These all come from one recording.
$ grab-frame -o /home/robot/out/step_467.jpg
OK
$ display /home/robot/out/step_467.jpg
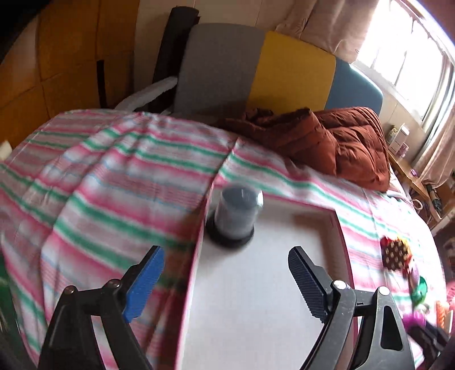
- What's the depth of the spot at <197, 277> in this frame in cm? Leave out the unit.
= 17
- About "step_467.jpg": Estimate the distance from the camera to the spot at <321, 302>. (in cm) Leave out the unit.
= 6
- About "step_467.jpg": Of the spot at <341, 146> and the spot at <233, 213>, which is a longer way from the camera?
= spot at <341, 146>
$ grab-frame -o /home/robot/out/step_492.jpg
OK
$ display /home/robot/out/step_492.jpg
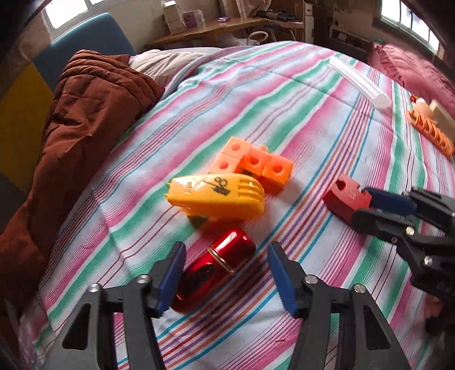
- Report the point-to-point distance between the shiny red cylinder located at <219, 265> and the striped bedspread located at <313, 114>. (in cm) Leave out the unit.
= 20
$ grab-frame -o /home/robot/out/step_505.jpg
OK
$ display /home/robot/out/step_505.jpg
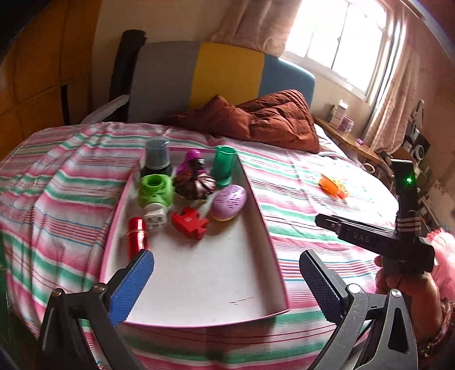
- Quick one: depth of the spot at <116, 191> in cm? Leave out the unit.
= 25
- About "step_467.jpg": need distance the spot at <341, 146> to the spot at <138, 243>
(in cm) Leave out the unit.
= 47
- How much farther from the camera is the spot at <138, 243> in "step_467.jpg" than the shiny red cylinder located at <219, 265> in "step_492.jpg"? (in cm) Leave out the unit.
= 8
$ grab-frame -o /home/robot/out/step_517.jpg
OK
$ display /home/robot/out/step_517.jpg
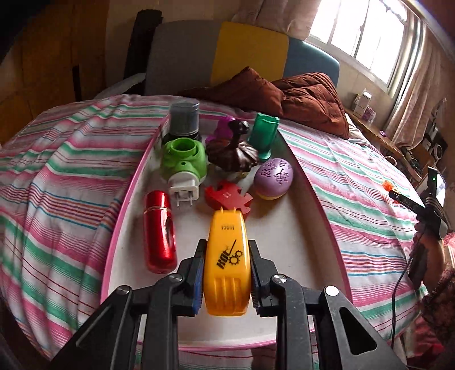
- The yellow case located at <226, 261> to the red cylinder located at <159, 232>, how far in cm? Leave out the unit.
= 6
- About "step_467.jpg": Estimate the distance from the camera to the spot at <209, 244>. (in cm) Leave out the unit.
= 19
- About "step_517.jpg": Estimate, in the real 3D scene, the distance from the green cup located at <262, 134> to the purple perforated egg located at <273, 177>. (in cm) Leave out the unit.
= 9
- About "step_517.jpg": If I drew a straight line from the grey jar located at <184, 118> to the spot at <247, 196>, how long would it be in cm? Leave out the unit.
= 13
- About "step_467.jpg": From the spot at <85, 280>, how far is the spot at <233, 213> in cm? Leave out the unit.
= 19
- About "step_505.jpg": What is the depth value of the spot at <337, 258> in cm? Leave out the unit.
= 24
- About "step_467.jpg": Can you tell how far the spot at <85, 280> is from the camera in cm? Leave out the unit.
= 14
